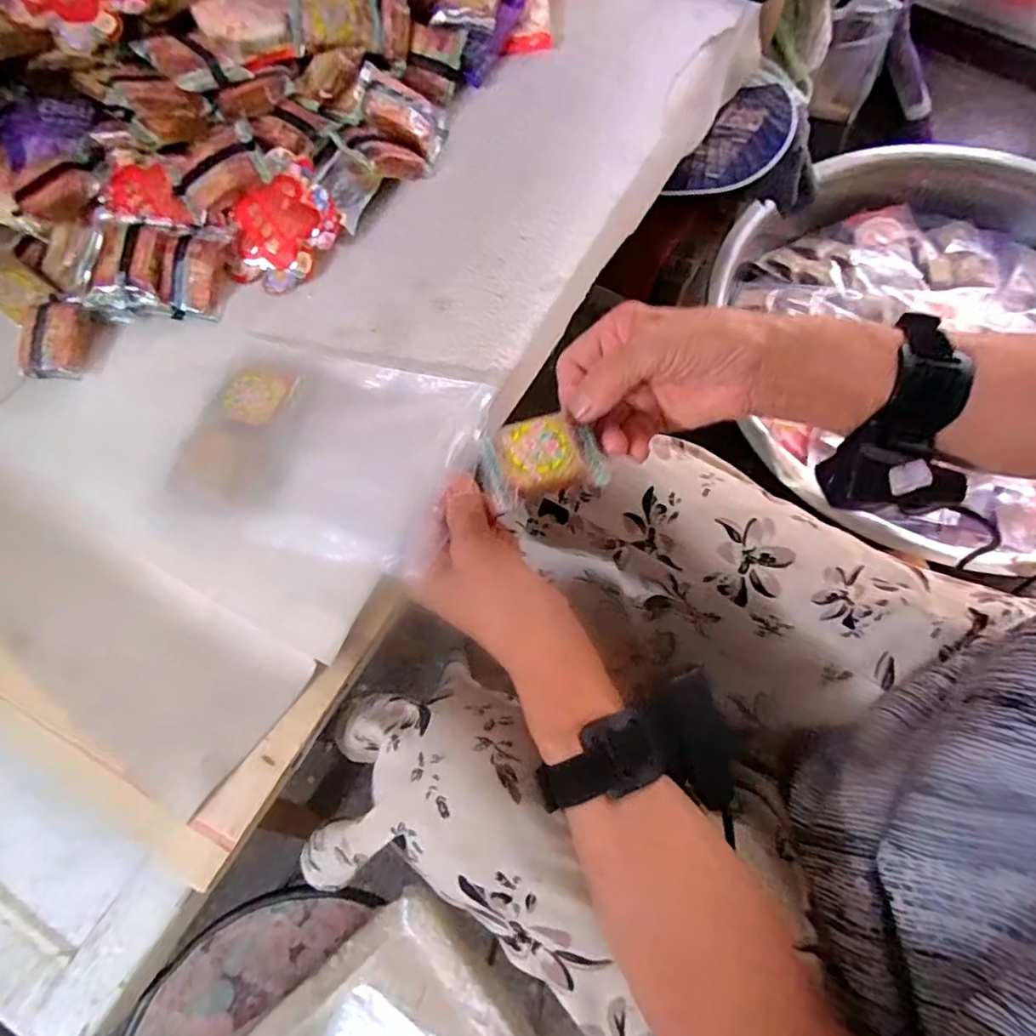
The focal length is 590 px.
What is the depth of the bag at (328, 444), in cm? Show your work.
Endpoints: (208, 399), (471, 465)
True size ≈ 16.5 cm
Apparent size = √((471 - 208)² + (465 - 399)²) = 271 px
Depth = focal length × true size / apparent size = 590 × 16.5 / 271 = 35.9 cm
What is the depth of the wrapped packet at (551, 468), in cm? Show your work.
Endpoints: (477, 479), (598, 441)
True size ≈ 6.7 cm
Apparent size = √((598 - 477)² + (479 - 441)²) = 127 px
Depth = focal length × true size / apparent size = 590 × 6.7 / 127 = 31.1 cm
